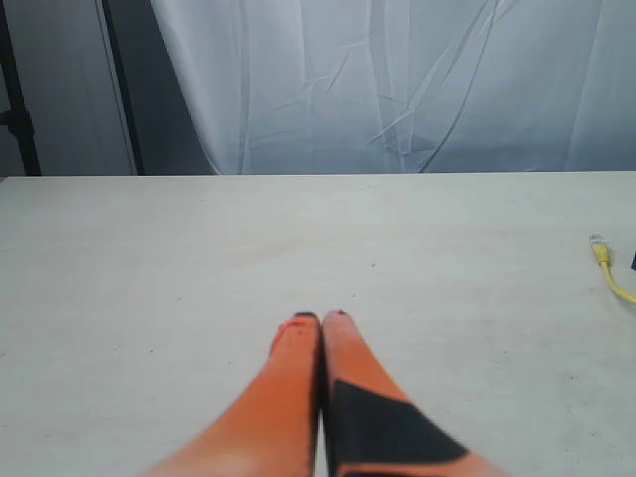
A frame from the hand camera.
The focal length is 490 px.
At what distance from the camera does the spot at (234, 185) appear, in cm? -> Roughly 68.7 cm.
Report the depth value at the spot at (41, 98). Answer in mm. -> About 1019 mm.
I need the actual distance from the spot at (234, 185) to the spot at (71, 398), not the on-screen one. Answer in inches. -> I get 14.9 in.
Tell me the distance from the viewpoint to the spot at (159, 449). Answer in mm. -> Its depth is about 320 mm.
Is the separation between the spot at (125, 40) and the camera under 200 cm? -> yes
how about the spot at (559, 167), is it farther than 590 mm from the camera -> yes
